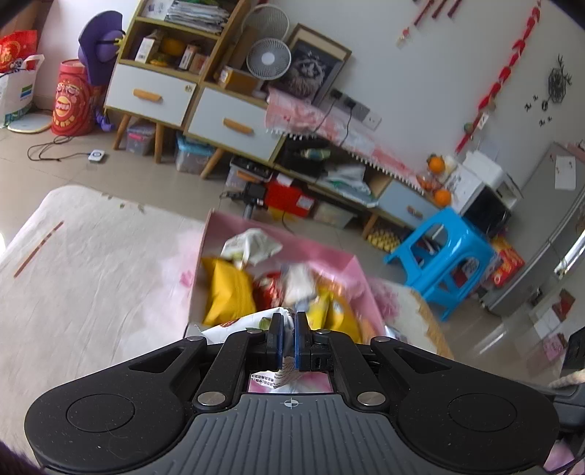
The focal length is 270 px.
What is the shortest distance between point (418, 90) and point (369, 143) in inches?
18.65

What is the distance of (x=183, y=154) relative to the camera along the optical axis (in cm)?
103.4

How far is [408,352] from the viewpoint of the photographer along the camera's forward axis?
3.34 inches

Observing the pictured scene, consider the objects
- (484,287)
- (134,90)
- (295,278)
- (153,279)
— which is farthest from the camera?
(484,287)

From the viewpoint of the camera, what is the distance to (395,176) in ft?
3.839

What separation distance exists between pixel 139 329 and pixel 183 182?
0.933 m

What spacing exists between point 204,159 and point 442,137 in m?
1.299

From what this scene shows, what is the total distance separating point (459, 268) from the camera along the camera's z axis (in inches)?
64.38

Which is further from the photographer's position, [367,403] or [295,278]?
[295,278]

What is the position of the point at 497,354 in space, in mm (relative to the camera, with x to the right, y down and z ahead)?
(1481, 736, 1467)

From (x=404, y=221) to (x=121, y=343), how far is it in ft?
4.555

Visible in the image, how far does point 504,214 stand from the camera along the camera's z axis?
132.6cm

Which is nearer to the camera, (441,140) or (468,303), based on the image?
(441,140)

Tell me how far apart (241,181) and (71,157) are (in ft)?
2.501

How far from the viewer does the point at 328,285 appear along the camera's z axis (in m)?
0.371

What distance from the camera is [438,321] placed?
122.2 cm

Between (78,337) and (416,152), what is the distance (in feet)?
5.342

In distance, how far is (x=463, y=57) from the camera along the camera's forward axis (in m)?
0.989

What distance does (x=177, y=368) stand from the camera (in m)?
0.070

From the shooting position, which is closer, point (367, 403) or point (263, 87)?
point (367, 403)

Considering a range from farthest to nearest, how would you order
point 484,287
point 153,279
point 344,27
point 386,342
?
point 484,287, point 344,27, point 153,279, point 386,342

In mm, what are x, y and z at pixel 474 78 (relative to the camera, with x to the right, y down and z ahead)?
(1049, -1008, 1064)

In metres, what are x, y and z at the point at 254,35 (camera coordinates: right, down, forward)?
(-0.151, -0.864, 0.821)
